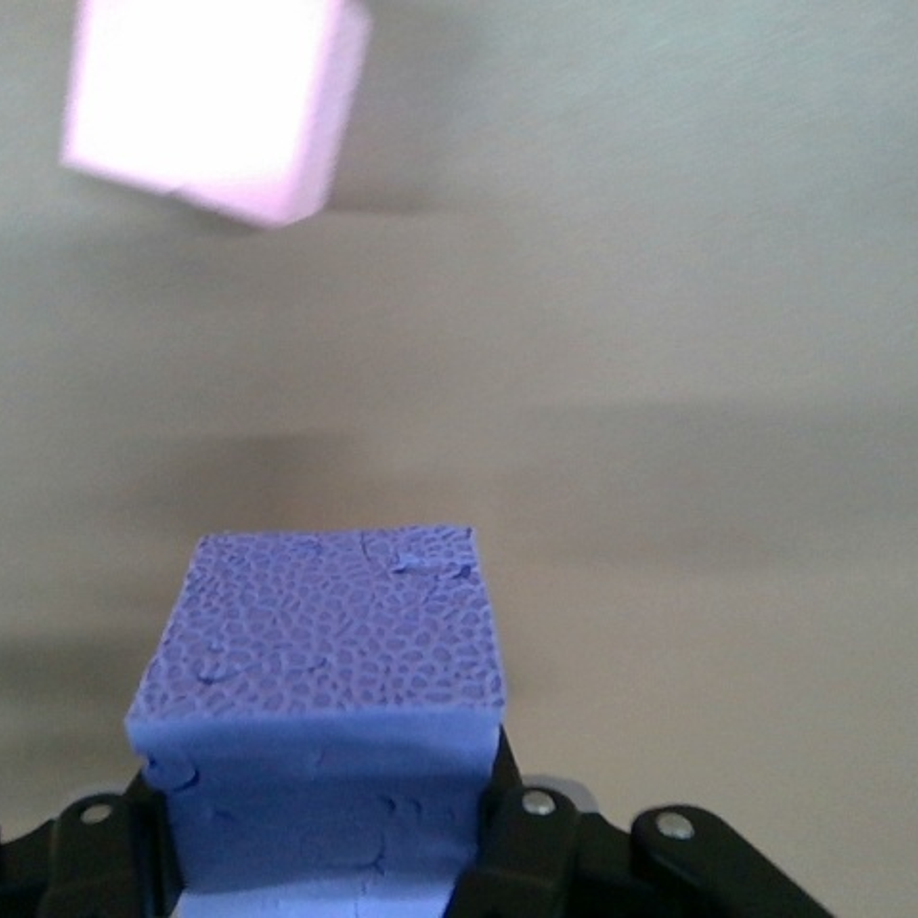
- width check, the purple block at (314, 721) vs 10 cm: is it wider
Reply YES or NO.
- NO
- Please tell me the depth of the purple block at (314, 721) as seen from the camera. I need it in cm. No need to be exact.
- 11 cm
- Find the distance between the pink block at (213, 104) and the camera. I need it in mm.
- 185 mm
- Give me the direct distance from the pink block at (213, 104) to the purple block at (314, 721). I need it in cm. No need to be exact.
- 15 cm
